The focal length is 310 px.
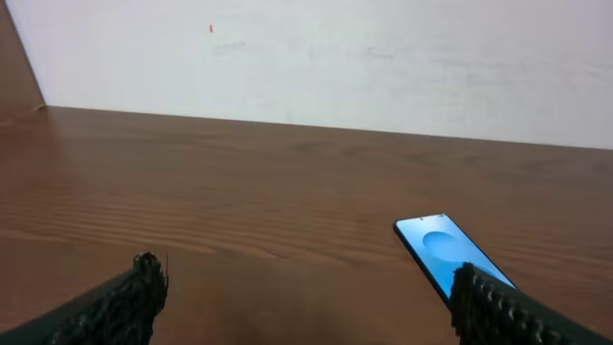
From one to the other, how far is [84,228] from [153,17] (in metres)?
0.38

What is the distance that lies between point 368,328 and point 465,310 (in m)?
0.19

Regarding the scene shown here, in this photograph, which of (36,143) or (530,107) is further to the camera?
(530,107)

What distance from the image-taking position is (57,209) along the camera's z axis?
1.185 ft

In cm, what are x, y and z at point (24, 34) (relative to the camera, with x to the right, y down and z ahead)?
(-50.8, -24.8, 55.1)

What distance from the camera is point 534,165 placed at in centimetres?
53.4

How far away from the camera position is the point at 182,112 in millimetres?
617

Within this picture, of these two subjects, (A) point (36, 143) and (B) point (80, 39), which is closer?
(A) point (36, 143)

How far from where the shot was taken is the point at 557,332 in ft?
0.20

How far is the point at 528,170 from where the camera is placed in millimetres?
515

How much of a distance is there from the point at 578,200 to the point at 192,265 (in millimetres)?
528

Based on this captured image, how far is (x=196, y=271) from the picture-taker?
29.9 centimetres

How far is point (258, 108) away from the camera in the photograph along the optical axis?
607 millimetres

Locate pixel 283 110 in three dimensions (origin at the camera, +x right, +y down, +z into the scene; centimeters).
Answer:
(-5.1, -12.1, 60.6)

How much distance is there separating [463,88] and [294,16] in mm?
333

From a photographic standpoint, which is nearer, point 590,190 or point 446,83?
point 590,190

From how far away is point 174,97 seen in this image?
0.60 m

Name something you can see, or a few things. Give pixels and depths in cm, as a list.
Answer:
- plain off-white wall (402,66): 55.8 cm
